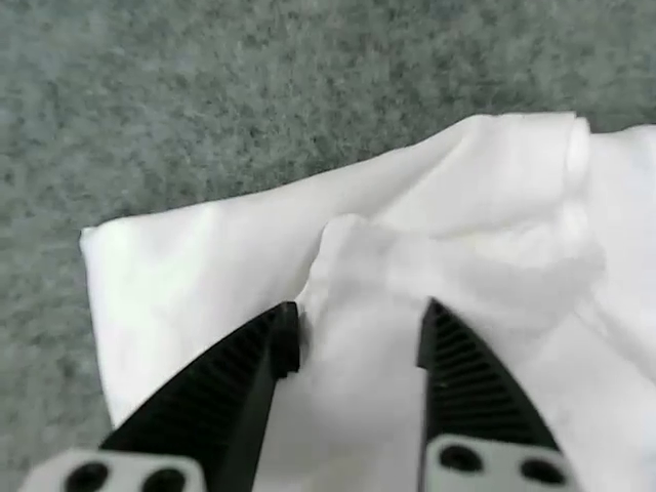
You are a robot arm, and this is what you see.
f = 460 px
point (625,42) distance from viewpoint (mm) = 154
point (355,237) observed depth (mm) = 127
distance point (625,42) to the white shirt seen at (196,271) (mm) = 156
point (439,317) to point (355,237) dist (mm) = 30
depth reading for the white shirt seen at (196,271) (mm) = 126
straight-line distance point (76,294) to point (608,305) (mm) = 152
